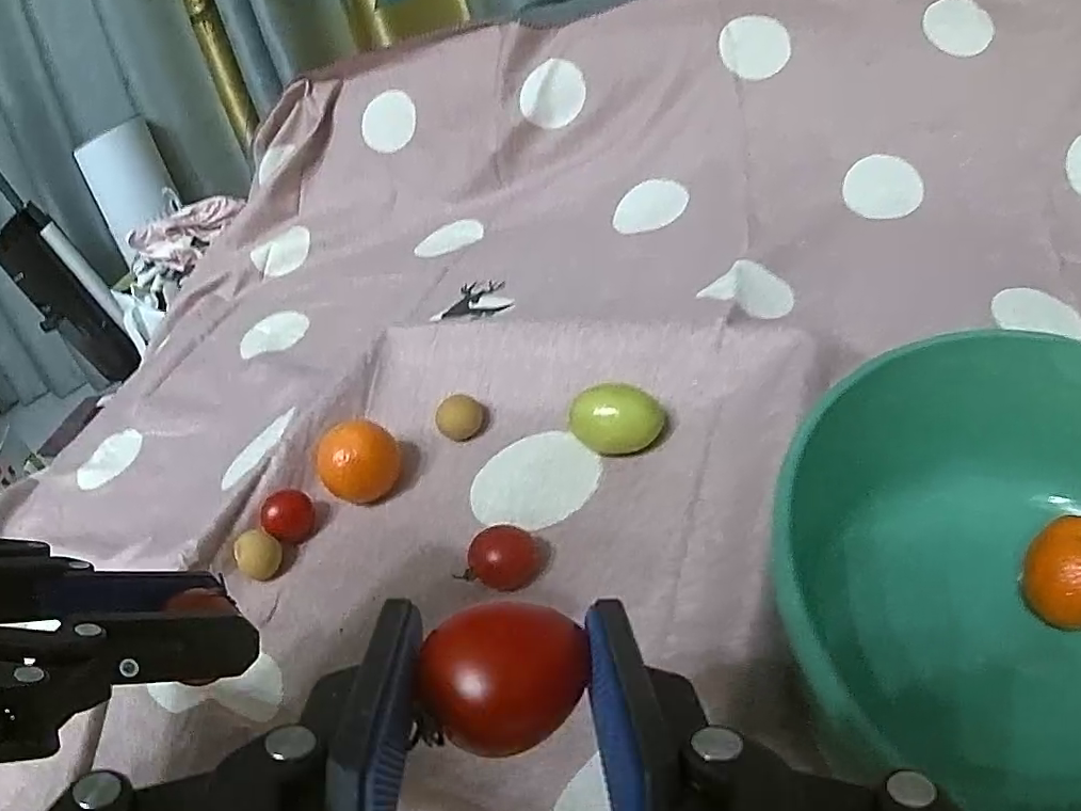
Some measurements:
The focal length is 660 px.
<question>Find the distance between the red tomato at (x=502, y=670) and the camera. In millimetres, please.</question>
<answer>I'd say 103 millimetres.</answer>
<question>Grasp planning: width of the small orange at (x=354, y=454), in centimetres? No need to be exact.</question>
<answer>The small orange at (x=354, y=454): about 5 centimetres.</answer>
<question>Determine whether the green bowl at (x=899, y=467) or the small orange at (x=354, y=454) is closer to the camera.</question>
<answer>That would be the green bowl.</answer>
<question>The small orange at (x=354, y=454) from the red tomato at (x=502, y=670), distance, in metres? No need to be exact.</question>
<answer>It comes to 0.25 metres.</answer>
